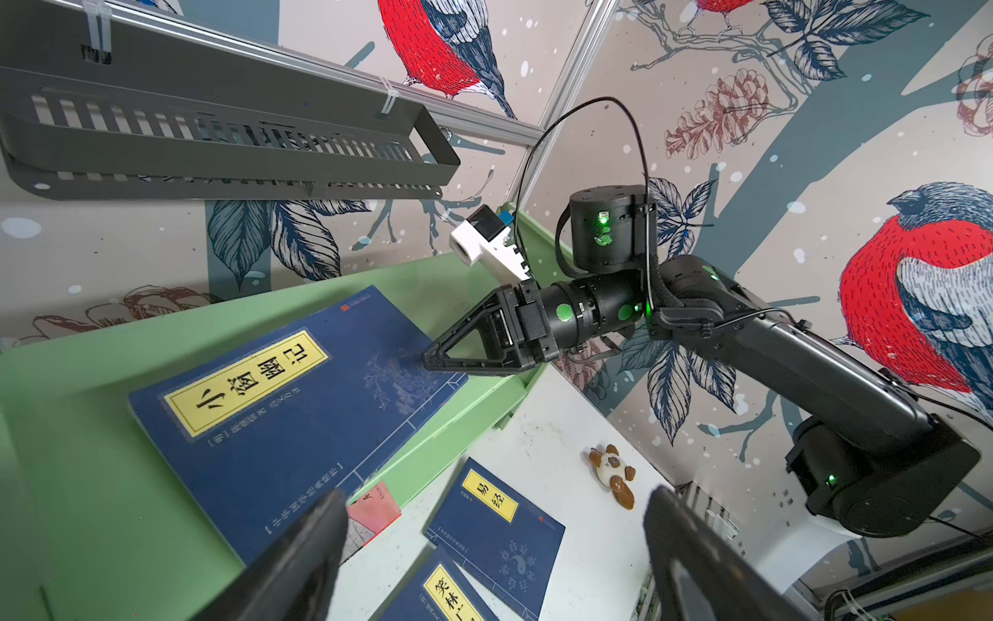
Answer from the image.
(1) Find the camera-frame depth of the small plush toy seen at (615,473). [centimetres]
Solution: 68.7 cm
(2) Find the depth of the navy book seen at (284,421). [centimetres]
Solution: 23.7 cm
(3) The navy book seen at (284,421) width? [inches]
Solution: 5.1 in
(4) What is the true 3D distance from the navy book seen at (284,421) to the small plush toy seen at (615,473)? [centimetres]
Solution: 63.5 cm
